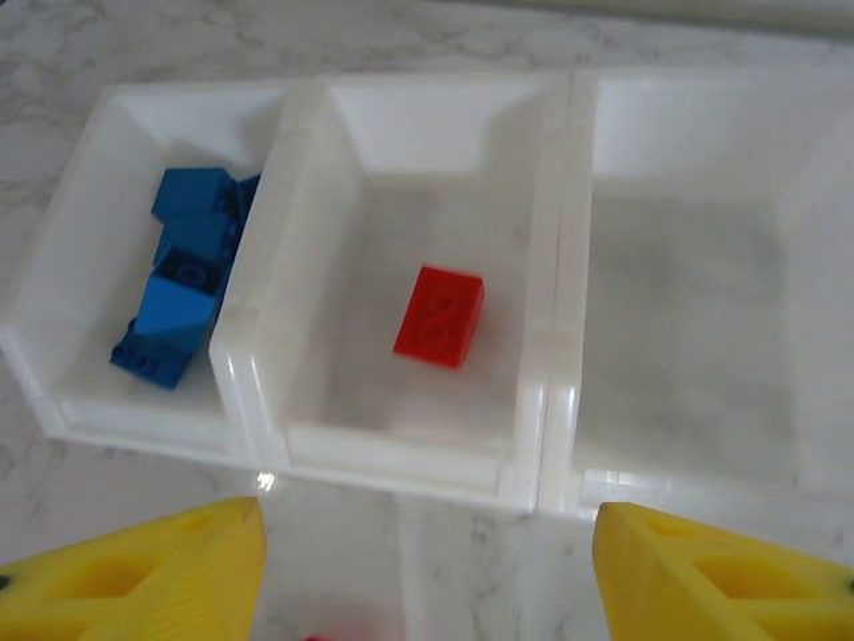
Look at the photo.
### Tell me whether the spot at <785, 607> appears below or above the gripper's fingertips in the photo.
Below

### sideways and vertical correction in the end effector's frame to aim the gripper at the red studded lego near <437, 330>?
Right by 0.003 meters, down by 0.034 meters

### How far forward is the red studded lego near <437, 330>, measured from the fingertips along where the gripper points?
0.154 meters

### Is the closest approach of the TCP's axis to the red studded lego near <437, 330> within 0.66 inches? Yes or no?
No

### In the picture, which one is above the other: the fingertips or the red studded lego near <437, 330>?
The red studded lego near <437, 330>

